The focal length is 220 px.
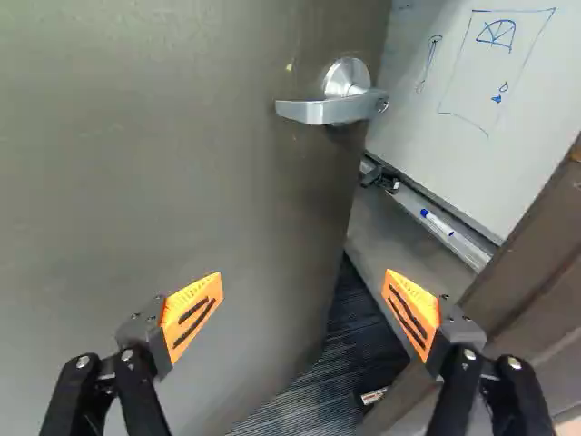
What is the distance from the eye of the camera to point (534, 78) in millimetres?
402

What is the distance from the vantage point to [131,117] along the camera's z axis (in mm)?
191

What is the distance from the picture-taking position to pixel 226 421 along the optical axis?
27.07 inches

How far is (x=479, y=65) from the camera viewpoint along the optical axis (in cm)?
48.8

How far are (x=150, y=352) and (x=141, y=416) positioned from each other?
32 mm

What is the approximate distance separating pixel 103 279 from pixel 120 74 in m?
0.213

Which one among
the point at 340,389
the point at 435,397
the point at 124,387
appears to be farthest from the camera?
the point at 340,389

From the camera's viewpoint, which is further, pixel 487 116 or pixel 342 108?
pixel 487 116

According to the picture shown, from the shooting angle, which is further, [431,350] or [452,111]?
[452,111]

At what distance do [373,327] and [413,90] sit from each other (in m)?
1.039

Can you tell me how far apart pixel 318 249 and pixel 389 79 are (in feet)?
2.298

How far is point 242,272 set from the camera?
1.241ft

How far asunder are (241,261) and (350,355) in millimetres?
899

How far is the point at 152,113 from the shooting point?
198 millimetres

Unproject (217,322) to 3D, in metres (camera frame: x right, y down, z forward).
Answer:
(-0.153, 0.177, 0.407)

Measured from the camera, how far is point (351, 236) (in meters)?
1.335

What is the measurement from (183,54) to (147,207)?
154mm

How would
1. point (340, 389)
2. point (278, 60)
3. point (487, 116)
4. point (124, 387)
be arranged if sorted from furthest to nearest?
point (340, 389) → point (487, 116) → point (278, 60) → point (124, 387)

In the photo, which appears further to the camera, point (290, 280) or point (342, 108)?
point (290, 280)

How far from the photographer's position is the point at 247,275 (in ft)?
1.272

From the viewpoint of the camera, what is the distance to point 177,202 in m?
0.253

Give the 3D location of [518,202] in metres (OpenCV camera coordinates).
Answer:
(0.492, -0.058, 0.475)

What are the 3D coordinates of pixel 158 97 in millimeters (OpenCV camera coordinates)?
(-128, -118, 195)
